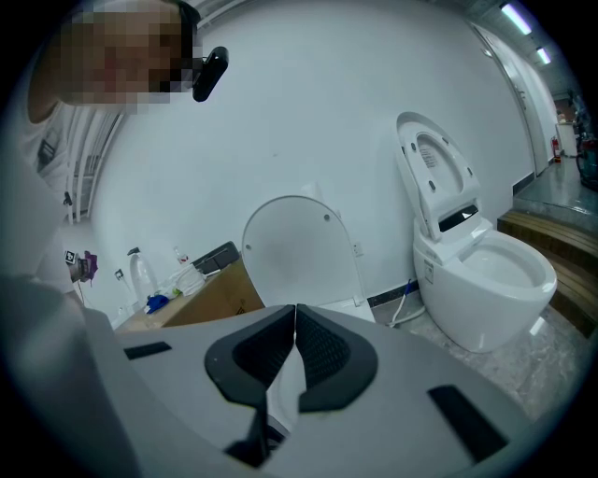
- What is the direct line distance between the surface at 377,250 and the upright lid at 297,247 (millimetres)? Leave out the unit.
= 524
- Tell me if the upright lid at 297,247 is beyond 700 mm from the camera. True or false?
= False
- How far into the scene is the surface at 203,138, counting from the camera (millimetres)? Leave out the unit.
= 639
